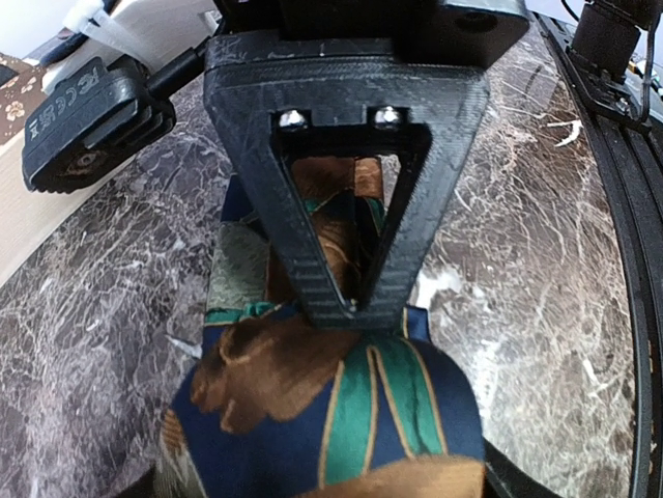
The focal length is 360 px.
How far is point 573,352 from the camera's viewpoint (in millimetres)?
109

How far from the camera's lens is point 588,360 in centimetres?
10.6

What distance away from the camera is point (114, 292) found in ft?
0.42

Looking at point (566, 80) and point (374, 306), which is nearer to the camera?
point (374, 306)

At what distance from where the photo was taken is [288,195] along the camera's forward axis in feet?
0.26

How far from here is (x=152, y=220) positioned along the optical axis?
0.15 meters

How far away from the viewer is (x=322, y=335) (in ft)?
0.24

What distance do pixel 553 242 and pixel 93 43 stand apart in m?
0.19

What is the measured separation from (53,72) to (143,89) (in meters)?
0.03

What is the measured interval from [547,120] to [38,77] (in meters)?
0.30

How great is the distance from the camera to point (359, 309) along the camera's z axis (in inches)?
3.46

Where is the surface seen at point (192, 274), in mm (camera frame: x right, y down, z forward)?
(-51, 9, 133)

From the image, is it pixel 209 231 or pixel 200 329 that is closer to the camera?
pixel 200 329

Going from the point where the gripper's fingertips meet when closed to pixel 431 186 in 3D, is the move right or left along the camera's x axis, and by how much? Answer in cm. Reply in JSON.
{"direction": "right", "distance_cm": 2.2}

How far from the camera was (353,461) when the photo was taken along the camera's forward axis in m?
0.05

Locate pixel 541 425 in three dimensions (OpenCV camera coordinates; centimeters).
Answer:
(7.4, 5.9, 9.5)

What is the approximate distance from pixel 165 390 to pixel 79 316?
5.3 centimetres

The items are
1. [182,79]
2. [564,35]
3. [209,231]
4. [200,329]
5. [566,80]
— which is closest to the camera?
[182,79]

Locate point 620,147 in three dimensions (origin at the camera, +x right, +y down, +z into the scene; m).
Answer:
(0.214, -0.074, 0.186)

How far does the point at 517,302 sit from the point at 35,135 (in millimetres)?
177

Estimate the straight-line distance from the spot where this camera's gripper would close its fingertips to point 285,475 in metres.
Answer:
0.05

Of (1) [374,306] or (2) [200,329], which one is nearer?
(1) [374,306]

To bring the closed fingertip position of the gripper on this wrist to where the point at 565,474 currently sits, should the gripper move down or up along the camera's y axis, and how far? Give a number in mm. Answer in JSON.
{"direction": "down", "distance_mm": 21}

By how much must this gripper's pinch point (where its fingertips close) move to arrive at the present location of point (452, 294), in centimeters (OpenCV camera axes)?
(4.6, -3.8, 3.4)

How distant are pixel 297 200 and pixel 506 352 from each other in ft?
0.30

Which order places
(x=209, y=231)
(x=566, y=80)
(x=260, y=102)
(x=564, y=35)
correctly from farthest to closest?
(x=564, y=35) > (x=566, y=80) > (x=209, y=231) > (x=260, y=102)

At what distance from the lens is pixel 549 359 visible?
108 mm
